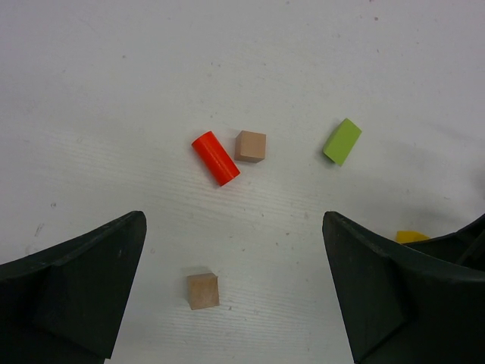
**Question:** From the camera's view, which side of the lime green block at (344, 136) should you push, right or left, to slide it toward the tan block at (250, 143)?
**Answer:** right

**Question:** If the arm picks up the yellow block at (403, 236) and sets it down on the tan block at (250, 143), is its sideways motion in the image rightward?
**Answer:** no

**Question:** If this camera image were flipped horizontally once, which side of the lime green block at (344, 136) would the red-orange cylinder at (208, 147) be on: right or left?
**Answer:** right

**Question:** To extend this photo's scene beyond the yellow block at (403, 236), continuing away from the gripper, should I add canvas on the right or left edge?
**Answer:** right

